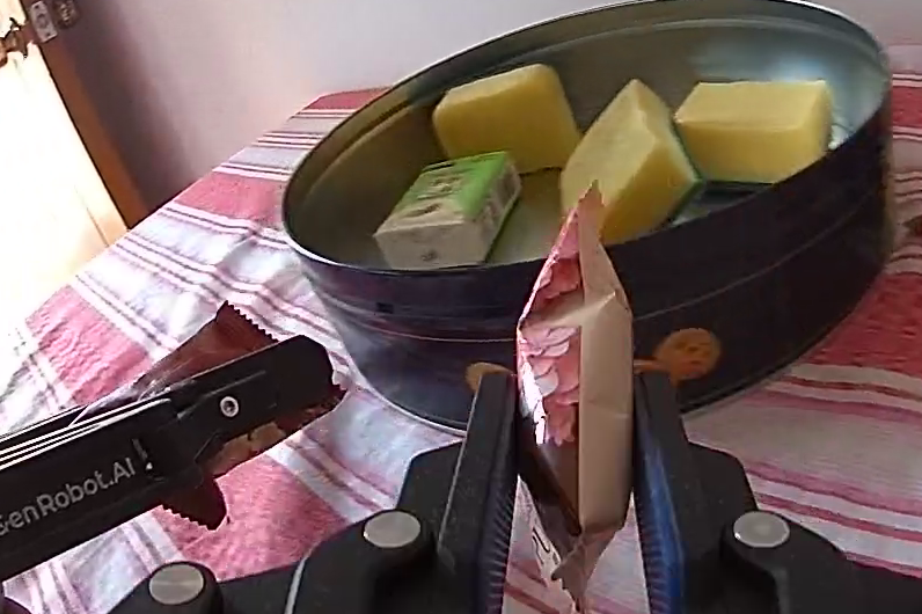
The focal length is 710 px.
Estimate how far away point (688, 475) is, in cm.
8.7
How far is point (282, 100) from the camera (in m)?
0.76
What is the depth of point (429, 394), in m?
0.23
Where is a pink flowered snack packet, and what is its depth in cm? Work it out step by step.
Position in the image: (575, 322)
Endpoints: (520, 409), (630, 409)
Apparent span = 630 − 520 = 110 px
Physical span ≈ 1.7 cm
Distance from the camera = focal length × physical span / apparent span = 710 × 1.7 / 110 = 11.0 cm
